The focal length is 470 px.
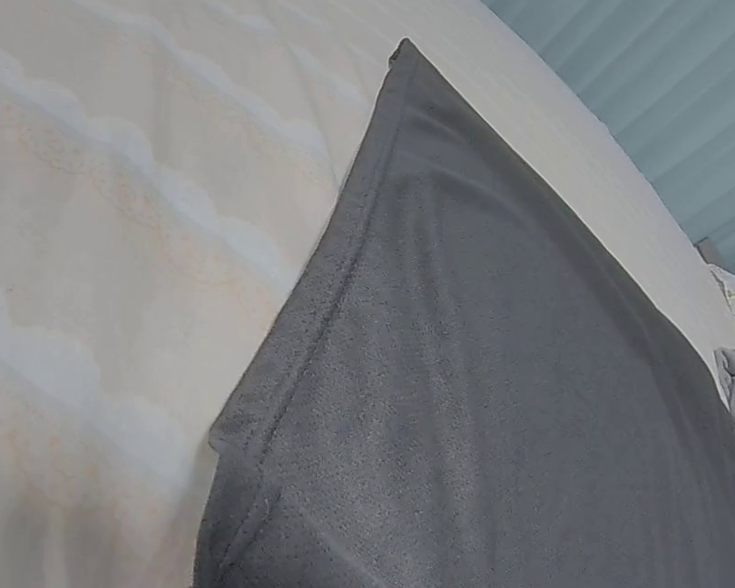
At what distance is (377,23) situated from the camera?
15.74 inches

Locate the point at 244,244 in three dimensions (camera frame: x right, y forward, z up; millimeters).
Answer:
(-40, 155, 17)

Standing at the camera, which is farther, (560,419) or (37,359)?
(560,419)

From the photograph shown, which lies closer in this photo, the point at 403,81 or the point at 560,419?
the point at 560,419

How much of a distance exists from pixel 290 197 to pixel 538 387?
0.475 feet

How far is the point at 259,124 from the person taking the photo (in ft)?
0.65

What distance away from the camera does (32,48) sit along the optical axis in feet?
0.46

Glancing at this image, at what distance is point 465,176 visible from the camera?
0.952 ft

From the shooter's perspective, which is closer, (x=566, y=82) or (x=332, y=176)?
(x=332, y=176)

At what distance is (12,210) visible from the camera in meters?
0.10

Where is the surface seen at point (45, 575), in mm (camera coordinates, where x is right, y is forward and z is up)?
(-63, 70, -58)

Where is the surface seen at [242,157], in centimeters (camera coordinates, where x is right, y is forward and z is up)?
(-4.6, 17.8, 5.4)

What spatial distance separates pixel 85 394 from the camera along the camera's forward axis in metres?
0.10

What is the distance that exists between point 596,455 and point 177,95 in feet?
0.85

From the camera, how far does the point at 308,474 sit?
0.402ft

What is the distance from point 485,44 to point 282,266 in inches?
26.37

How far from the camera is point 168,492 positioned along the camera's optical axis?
0.321ft

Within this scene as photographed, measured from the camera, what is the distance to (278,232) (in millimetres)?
168

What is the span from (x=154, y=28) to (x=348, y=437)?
19.8 centimetres

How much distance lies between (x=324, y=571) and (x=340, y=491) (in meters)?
0.02

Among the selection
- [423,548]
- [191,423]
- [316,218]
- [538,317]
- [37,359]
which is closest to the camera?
[37,359]

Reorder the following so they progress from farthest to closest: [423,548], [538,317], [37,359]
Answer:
[538,317], [423,548], [37,359]

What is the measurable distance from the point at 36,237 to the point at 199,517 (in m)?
0.09
